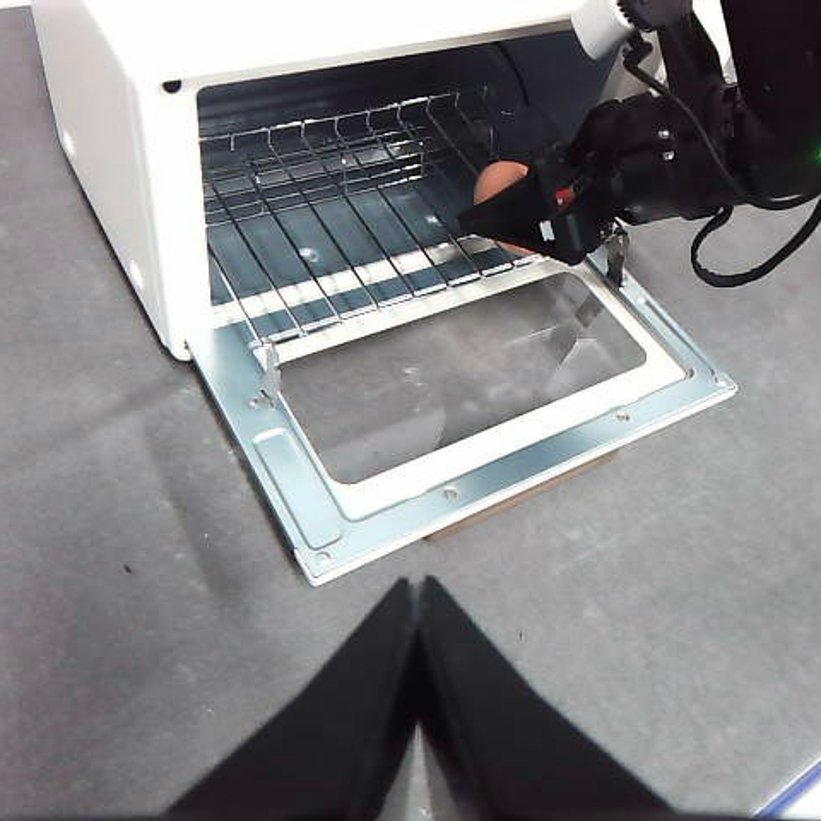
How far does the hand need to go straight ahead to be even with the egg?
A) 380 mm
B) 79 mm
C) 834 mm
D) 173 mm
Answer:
A) 380 mm
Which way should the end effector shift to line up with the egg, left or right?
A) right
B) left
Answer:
A) right
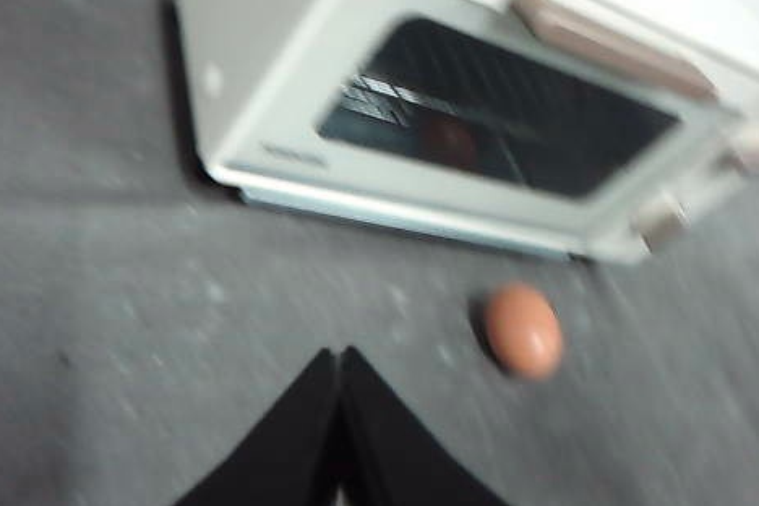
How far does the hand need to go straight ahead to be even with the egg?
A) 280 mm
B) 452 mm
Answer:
A) 280 mm
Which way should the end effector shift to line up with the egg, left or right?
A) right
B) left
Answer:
A) right
